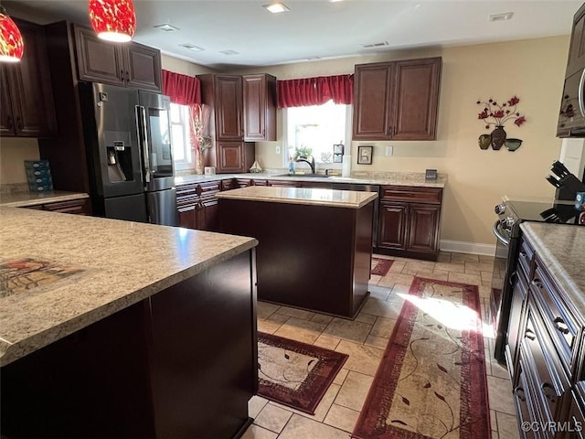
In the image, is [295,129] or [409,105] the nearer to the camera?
[409,105]

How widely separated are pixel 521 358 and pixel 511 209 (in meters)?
0.94

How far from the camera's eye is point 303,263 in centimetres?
267

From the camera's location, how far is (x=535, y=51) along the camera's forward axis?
368 cm

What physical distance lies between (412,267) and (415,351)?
166 centimetres

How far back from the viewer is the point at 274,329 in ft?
8.15

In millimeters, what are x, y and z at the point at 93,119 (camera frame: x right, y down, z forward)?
(-1700, -856, 2977)

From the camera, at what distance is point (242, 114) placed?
4.84 metres

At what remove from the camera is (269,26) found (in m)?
3.30

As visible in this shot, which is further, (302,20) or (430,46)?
(430,46)

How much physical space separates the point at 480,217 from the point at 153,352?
4.12 metres

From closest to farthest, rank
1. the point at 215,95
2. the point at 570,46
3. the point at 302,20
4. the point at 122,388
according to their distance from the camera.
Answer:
1. the point at 122,388
2. the point at 570,46
3. the point at 302,20
4. the point at 215,95

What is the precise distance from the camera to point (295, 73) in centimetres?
481

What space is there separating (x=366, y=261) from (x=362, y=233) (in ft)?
1.03

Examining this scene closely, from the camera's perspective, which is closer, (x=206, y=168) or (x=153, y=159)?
(x=153, y=159)

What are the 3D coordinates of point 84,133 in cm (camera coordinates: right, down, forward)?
(-181, -74, 303)

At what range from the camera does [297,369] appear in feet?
6.73

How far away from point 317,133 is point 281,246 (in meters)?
2.64

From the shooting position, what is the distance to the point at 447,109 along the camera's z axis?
4.08 m

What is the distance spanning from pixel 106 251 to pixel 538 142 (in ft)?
14.1

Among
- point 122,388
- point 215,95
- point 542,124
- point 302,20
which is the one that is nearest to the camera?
point 122,388

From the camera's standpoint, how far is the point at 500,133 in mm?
3891

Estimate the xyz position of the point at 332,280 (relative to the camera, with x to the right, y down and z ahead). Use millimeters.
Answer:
(297, 454, 2600)
